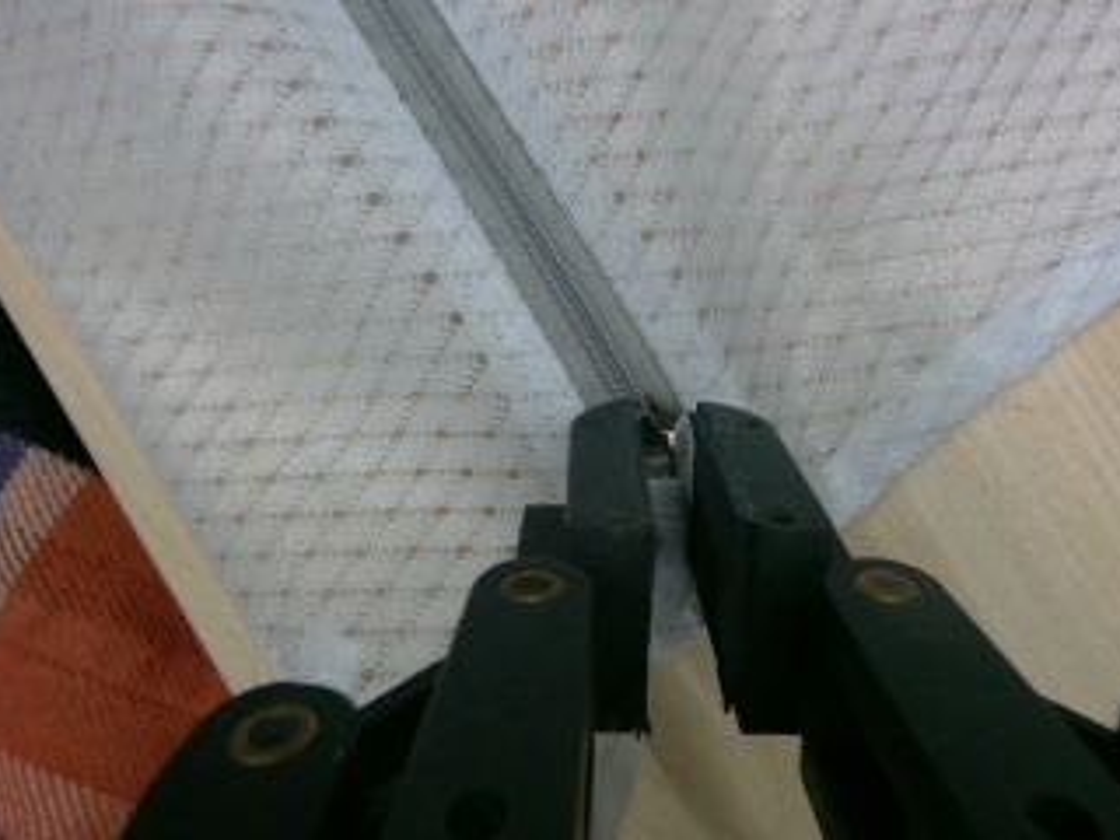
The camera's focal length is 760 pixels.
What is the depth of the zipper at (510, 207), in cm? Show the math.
True size ≈ 1.1 cm
Endpoints: (485, 223), (548, 185)
Size in the image = √((548 - 485)² + (223 - 185)²) = 74 px
Depth = focal length · true size / size in the image = 760 · 1.1 / 74 = 11.3 cm
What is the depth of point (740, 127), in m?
0.13
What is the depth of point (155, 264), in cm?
12.6
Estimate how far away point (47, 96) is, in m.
0.12
